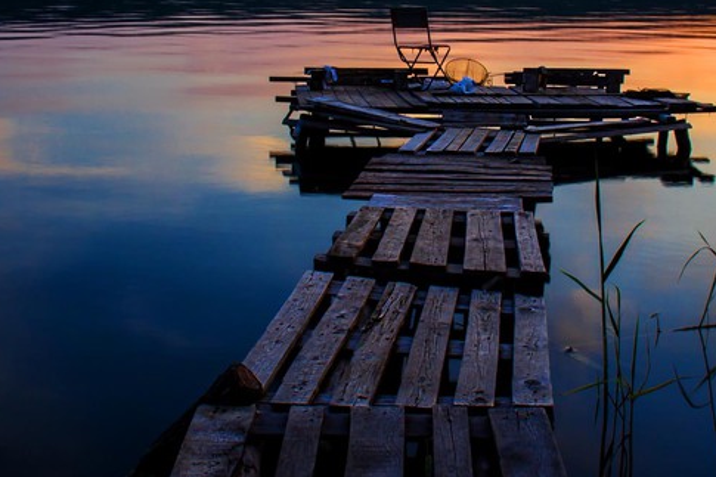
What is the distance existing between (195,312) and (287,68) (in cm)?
1529

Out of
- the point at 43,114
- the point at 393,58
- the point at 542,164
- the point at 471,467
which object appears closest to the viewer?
the point at 471,467

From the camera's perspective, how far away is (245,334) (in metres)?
6.48

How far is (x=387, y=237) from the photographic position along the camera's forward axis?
264 inches

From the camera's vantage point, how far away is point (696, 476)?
4731 millimetres

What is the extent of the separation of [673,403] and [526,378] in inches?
50.5

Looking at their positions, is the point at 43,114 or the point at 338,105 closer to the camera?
the point at 338,105

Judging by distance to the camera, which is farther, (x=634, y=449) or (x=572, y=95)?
(x=572, y=95)

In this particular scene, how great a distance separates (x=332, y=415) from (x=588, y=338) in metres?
2.69

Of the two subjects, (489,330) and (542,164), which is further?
(542,164)

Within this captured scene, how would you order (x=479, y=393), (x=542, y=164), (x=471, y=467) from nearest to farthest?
(x=471, y=467) < (x=479, y=393) < (x=542, y=164)

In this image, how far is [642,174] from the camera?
1173 cm

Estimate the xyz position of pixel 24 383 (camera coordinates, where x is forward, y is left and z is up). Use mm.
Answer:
(5679, 1768, -760)

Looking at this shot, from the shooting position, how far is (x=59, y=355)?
607 cm

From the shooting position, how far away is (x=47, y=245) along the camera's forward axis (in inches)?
326

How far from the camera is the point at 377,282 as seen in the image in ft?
19.8

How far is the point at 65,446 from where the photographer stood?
4956 millimetres

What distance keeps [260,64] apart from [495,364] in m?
18.4

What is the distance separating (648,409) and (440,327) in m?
1.18

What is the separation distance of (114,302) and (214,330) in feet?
2.86

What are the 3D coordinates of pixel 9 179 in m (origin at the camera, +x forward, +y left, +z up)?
(10.75, 3.56, 0.61)

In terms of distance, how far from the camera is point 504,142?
10686 millimetres

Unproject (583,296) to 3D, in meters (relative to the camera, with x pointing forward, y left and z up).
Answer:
(7.19, -1.57, -0.40)
